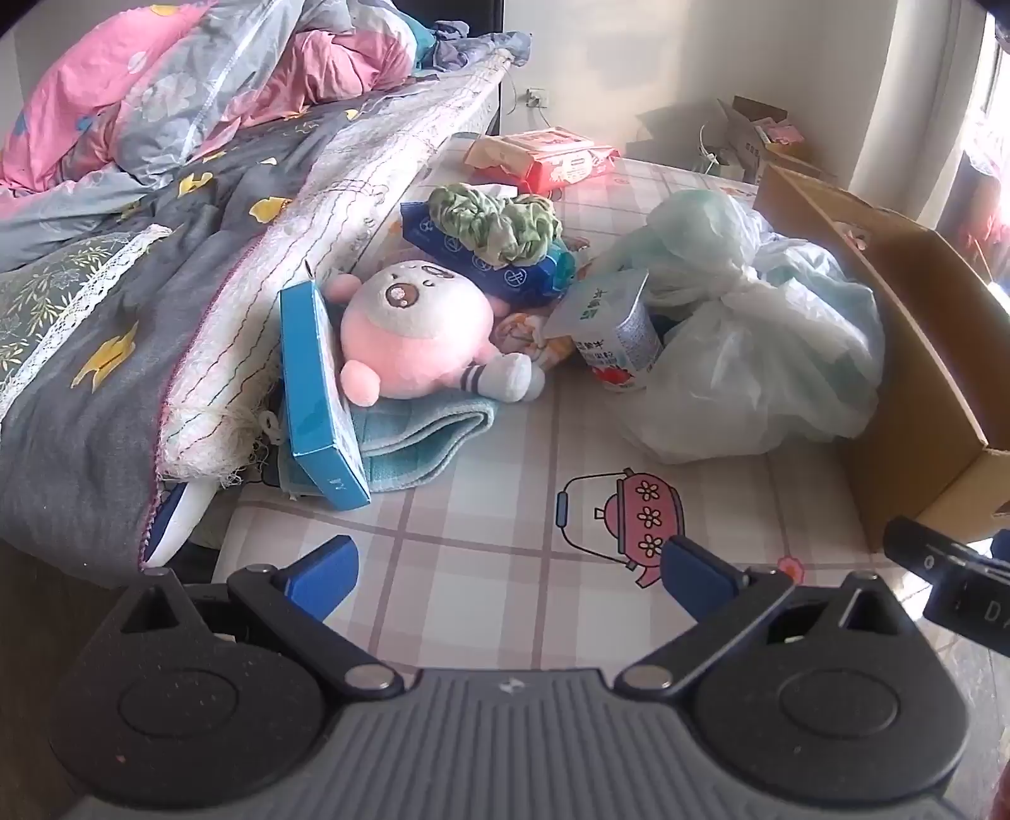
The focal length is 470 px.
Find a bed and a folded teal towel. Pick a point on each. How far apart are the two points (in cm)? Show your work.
Bed: pixel (190, 303), depth ≈ 25.6 cm
Folded teal towel: pixel (430, 436), depth ≈ 26.7 cm
Offset across the image ≈ 19.3 cm
Depth offset = 26.7 - 25.6 = 1.1 cm
Straight-line distance = sqrt(offset across the image^2 + depth offset^2) = sqrt(19.3^2 + 1.1^2) = 19.3 cm
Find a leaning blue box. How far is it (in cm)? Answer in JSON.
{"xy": [319, 392], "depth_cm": 20.6}
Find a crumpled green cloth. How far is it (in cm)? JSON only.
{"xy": [499, 224], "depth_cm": 27.8}
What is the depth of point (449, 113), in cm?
69.4
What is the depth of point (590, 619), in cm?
22.5
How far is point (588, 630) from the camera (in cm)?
22.1
